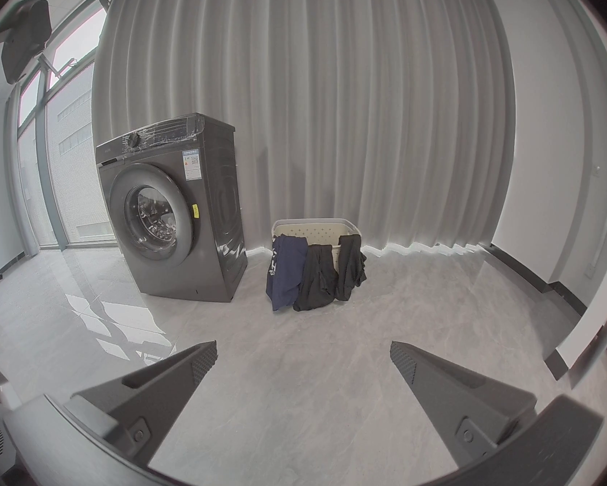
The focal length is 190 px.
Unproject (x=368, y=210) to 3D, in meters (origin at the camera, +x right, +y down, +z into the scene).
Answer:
(0.448, -0.230, 1.268)

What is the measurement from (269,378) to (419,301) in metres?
0.825

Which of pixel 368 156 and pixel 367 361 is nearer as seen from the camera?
pixel 367 361

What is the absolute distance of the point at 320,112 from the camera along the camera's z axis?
1003mm

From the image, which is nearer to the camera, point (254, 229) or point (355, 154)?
point (355, 154)

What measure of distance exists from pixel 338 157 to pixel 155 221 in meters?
1.070

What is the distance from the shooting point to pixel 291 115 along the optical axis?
3.408 ft

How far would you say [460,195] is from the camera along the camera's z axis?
4.005ft

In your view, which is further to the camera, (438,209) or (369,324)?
(438,209)

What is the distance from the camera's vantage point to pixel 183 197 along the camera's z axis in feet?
2.034

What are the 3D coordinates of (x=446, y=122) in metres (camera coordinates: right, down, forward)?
(1.017, -0.861, 1.014)

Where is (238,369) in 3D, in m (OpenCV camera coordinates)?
(-0.230, 0.454, 0.573)

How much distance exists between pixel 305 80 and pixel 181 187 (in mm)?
905

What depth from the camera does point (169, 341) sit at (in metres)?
0.643

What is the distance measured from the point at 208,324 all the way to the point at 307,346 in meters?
0.454

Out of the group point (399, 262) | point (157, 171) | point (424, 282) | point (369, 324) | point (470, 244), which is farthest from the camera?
point (470, 244)

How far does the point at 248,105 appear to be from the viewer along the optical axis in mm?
990

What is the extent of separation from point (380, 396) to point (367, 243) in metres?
1.078

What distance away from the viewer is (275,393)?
1.652 feet

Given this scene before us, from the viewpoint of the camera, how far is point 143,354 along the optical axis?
0.553m

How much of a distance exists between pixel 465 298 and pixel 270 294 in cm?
111.3

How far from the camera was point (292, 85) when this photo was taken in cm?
94.3

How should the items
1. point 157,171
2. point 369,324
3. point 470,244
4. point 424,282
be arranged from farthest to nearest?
point 470,244 > point 424,282 > point 369,324 > point 157,171
